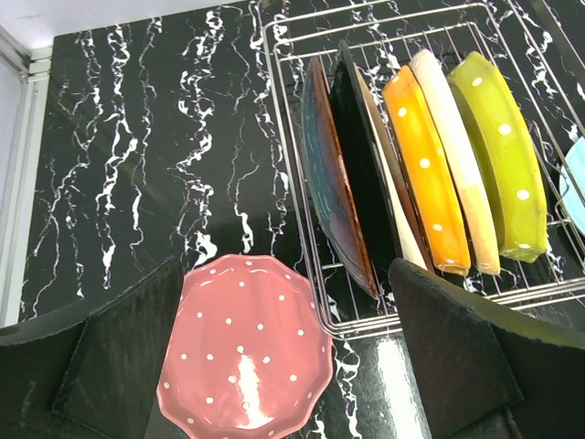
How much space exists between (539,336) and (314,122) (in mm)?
196

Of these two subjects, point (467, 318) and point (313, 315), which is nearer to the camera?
point (467, 318)

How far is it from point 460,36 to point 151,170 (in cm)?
48.2

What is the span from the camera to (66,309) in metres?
0.091

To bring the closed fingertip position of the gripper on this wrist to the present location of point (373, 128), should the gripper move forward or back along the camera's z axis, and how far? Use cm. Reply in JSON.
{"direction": "forward", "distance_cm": 7.3}

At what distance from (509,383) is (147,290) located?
0.324ft

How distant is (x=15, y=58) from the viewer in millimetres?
588

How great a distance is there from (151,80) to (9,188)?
259 mm

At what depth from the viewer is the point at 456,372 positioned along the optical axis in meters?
0.093

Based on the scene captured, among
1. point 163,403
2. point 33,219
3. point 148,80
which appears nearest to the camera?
point 163,403

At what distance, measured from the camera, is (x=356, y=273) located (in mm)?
261

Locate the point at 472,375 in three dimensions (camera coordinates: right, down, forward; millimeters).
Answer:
(43, 37, 85)

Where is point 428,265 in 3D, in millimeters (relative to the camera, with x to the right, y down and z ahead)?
(109, 35, 288)

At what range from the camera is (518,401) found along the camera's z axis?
6.9cm

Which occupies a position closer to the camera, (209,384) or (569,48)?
(209,384)

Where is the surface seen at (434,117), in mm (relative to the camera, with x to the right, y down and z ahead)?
(97, -73, 245)

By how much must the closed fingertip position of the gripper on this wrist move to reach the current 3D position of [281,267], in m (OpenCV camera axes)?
(-0.012, 0.031, 0.252)

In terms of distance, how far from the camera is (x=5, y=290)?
453 millimetres

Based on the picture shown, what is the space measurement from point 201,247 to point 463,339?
38.2 centimetres

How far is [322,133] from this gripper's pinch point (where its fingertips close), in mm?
113

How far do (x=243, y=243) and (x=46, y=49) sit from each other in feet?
1.642

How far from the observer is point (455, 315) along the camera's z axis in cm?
9.3

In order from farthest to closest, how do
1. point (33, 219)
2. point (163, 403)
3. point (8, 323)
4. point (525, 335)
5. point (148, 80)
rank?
point (148, 80) → point (33, 219) → point (8, 323) → point (163, 403) → point (525, 335)

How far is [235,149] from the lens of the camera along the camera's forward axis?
48.2 centimetres

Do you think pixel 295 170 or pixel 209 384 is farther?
pixel 295 170

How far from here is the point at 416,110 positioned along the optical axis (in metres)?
0.255

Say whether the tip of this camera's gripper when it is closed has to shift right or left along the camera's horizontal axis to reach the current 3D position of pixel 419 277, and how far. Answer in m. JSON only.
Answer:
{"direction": "right", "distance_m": 0.044}
